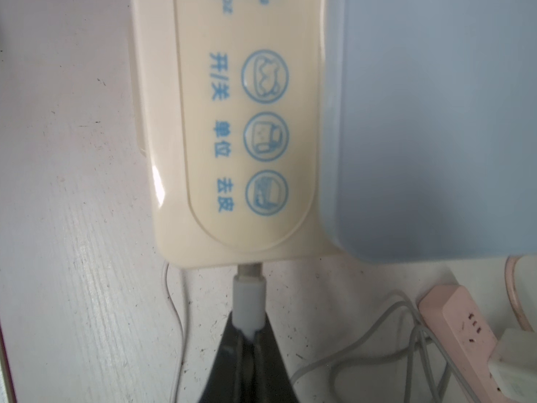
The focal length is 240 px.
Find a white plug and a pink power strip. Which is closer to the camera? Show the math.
White plug: at (532, 379), depth ≈ 18.5 cm
Pink power strip: at (448, 307), depth ≈ 22.5 cm
Compare the depths: 18.5 < 22.5
Closer: white plug
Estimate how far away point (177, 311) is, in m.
0.21
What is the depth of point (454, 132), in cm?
6.3
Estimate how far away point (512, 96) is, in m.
0.06
